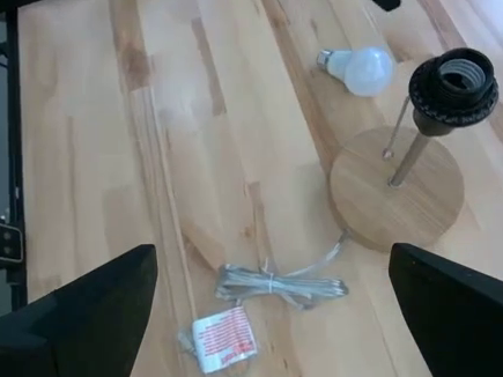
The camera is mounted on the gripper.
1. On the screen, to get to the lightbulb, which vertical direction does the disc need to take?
up
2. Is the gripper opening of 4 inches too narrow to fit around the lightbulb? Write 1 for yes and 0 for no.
0
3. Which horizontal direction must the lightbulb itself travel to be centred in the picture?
left
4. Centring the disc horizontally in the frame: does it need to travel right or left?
left
